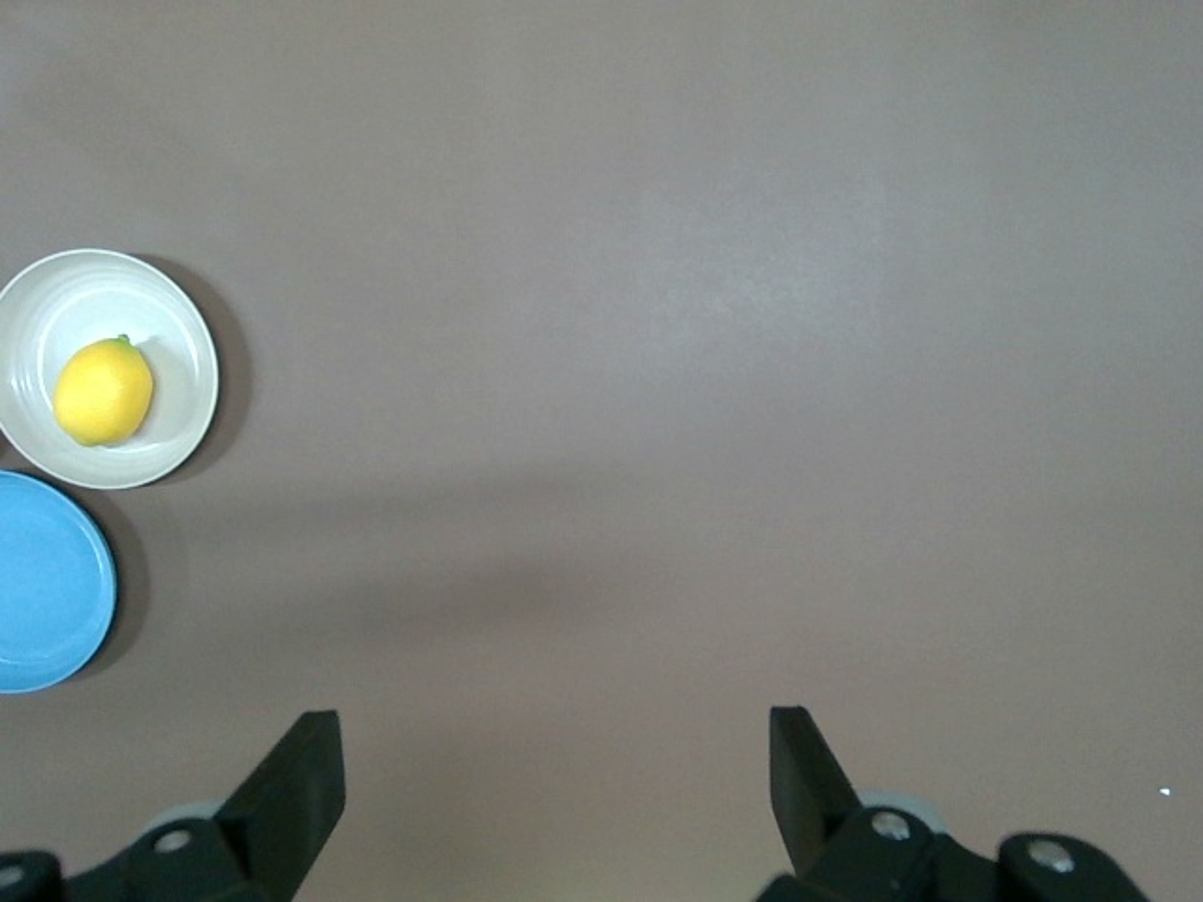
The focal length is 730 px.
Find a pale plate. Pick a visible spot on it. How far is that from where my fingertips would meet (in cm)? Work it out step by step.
Where the fingertips would meet: pixel (557, 718), depth ≈ 16.4 cm
Pale plate: pixel (78, 299), depth ≈ 60.0 cm
Ahead = object depth - fingertip depth = 60.0 - 16.4 = 43.6 cm
Right of the fingertips ≈ -42.9 cm
Down from the fingertips ≈ -18.8 cm
Distance = √(ahead² + right² + down²) = √(43.6² + (-42.9)² + (-18.8)²) = 64.0 cm
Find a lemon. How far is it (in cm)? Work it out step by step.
Position in the image: (106, 384)
Opposite edges: (66, 431), (142, 355)
Size in pixels = √((142 - 66)² + (431 - 355)²) = 107 px
Actual size ≈ 8.1 cm
Depth = focal length × actual size / size in pixels = 730 × 8.1 / 107 = 55.3 cm
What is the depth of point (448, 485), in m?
0.622
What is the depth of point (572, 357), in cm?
60.8
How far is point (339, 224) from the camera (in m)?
0.601
